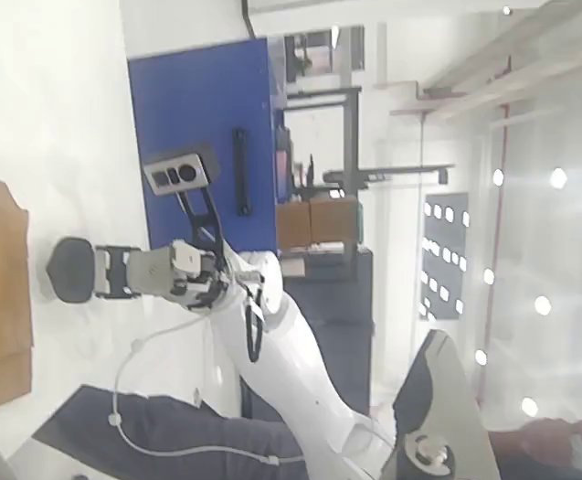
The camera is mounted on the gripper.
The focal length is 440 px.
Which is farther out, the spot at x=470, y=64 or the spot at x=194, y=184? The spot at x=470, y=64
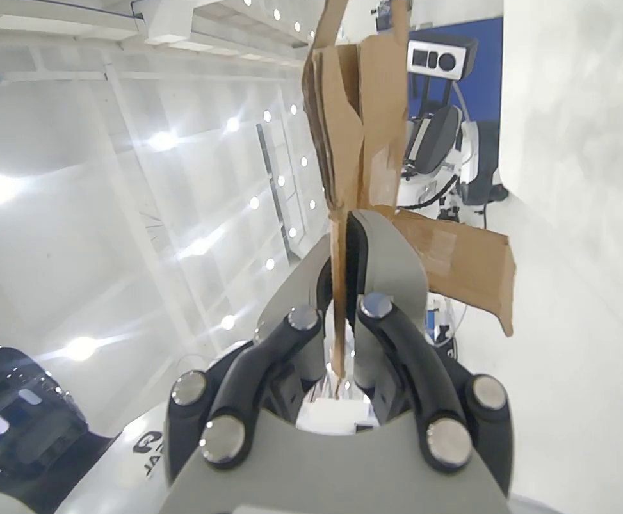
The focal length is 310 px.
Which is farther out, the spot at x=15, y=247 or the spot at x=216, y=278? The spot at x=216, y=278
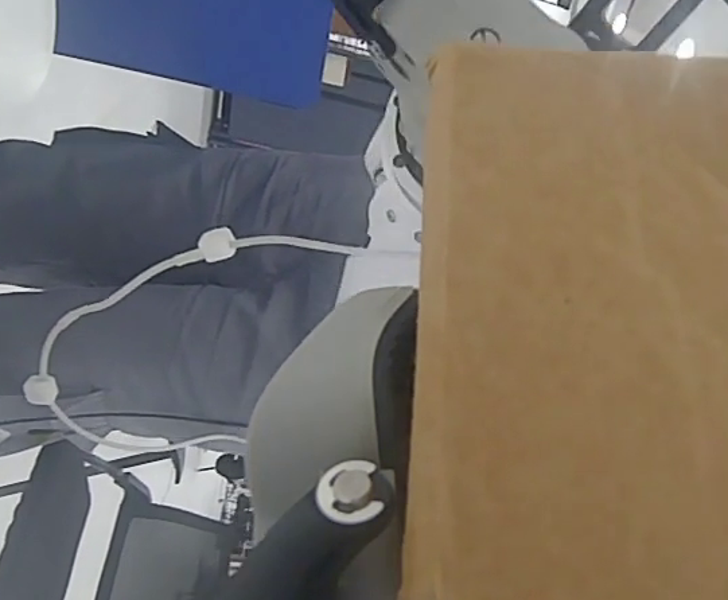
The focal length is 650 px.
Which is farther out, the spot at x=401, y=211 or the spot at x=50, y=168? The spot at x=50, y=168
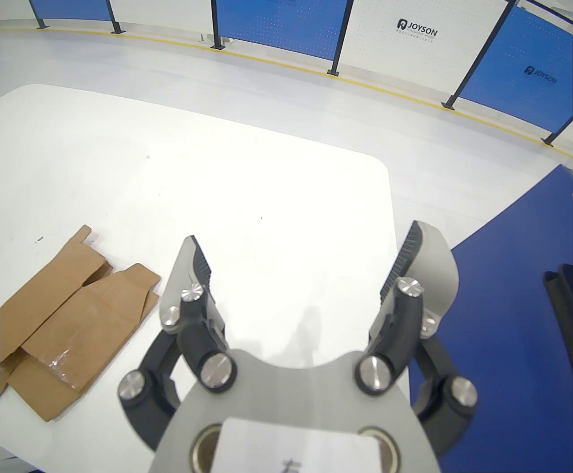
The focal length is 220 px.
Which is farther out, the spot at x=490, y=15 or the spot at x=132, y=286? The spot at x=490, y=15
